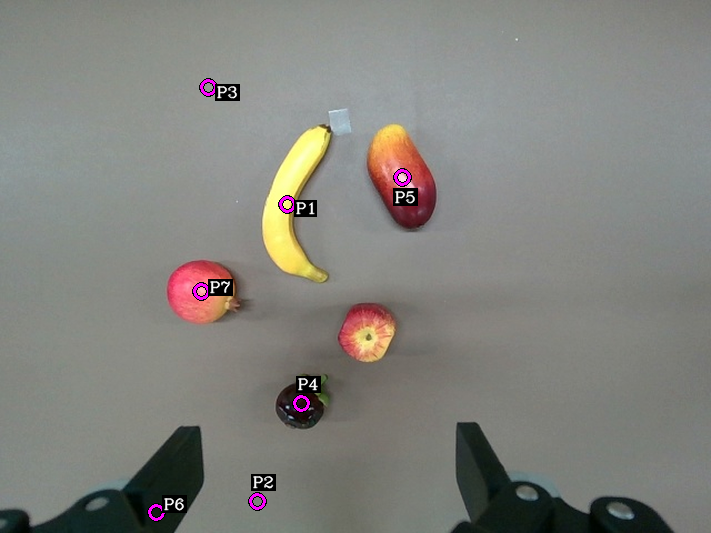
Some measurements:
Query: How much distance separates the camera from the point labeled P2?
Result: 61.5 cm
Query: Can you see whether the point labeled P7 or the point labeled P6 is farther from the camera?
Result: the point labeled P7
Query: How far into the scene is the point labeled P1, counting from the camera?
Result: 51.0 cm
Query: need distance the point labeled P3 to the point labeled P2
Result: 56.6 cm
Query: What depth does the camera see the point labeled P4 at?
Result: 53.3 cm
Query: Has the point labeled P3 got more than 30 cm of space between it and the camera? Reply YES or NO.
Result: YES
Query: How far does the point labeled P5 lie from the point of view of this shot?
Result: 47.8 cm
